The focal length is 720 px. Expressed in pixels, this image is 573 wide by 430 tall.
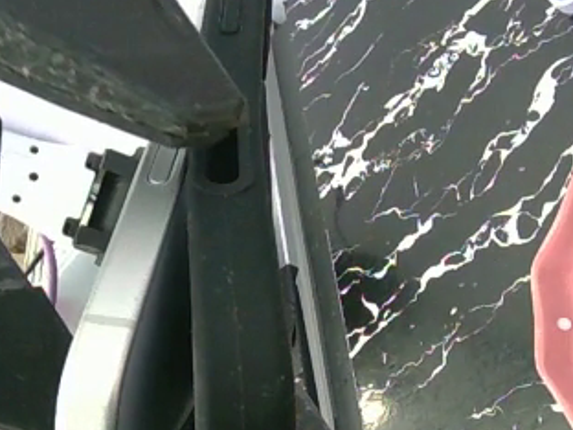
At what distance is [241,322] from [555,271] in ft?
0.920

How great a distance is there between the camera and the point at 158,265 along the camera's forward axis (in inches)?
3.73

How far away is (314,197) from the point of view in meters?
0.548

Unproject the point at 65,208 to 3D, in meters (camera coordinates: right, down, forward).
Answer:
(-0.148, -0.004, 0.478)

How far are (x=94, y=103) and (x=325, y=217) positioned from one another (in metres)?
0.435

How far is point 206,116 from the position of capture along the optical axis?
0.099 meters

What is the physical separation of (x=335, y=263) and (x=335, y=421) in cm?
11.5

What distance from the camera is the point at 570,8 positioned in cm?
40.6

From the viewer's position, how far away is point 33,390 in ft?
0.530

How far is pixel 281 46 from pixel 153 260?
60.7 centimetres

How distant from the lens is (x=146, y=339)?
90mm

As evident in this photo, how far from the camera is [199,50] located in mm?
107

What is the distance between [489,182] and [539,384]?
4.90 inches

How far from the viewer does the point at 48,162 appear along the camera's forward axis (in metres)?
0.475

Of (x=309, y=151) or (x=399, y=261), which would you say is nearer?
(x=399, y=261)

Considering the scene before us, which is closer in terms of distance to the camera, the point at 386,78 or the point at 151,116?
the point at 151,116

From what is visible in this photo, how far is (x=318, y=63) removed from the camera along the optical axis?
618 mm

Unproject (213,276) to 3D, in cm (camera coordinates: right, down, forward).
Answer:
(-0.9, 0.8, 9.2)

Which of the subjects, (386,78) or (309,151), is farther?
(309,151)

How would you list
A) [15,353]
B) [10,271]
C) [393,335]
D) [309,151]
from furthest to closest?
[309,151] > [393,335] > [10,271] > [15,353]

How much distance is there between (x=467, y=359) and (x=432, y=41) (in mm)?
233

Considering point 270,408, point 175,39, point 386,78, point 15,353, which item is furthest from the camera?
point 386,78

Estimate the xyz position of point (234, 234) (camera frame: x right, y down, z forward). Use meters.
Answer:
(-0.007, 0.003, 0.096)
